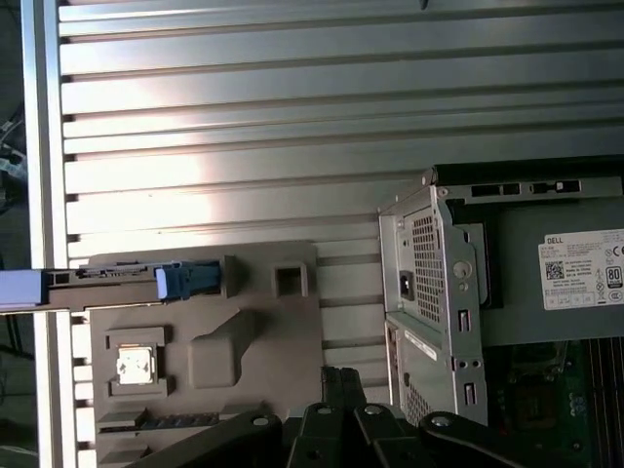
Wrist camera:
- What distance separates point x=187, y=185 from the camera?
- Estimated at 378 millimeters.
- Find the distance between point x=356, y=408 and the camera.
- 115 millimeters from the camera.
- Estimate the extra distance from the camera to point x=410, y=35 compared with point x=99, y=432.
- Around 50 millimeters deeper.
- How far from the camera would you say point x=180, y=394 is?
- About 361 millimeters from the camera.
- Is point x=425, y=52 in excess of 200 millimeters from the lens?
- yes
